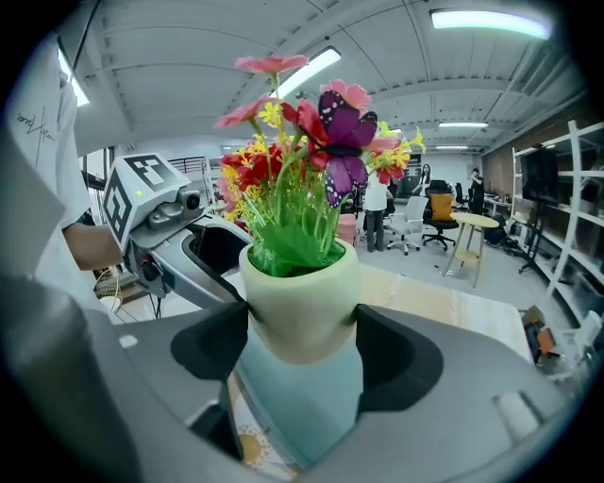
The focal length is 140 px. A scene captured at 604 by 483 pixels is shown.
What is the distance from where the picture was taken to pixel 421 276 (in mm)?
1414

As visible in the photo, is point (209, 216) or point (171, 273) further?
point (209, 216)

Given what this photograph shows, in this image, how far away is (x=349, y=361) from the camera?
0.588 ft

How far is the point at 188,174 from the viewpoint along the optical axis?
6343 millimetres

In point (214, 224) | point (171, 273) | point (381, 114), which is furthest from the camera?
point (381, 114)

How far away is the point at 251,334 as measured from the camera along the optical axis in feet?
0.826

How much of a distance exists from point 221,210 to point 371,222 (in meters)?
2.344

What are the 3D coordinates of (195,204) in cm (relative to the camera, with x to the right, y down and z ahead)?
(-12.8, -4.1, 14.7)

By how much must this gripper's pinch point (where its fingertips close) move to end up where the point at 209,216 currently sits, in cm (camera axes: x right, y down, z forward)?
(-11.8, -8.2, 6.8)

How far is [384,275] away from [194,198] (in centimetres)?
47.9

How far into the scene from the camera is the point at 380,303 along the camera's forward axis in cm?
29.5

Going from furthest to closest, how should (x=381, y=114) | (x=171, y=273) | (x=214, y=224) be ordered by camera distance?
(x=381, y=114) > (x=214, y=224) > (x=171, y=273)

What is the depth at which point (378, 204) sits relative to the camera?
2.127 metres

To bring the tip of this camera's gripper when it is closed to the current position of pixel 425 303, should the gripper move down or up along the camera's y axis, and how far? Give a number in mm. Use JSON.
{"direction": "down", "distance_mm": 101}

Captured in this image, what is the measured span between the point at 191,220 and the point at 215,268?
7.1 centimetres

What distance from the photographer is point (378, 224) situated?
217.7 cm

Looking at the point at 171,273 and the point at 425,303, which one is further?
the point at 425,303

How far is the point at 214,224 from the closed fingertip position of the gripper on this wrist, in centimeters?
13.7

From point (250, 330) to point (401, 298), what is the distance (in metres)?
0.355

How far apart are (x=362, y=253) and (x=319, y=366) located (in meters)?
2.232

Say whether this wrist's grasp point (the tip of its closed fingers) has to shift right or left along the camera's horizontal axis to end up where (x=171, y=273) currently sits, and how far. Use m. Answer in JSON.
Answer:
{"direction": "left", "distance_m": 0.099}

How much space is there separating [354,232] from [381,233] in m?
0.696

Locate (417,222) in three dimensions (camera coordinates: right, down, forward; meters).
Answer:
(1.739, -0.238, 1.806)

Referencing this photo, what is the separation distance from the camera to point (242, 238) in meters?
0.172

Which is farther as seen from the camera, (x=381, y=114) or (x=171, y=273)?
(x=381, y=114)

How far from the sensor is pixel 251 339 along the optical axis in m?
0.241

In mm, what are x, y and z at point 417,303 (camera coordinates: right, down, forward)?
(270, 153, 264)
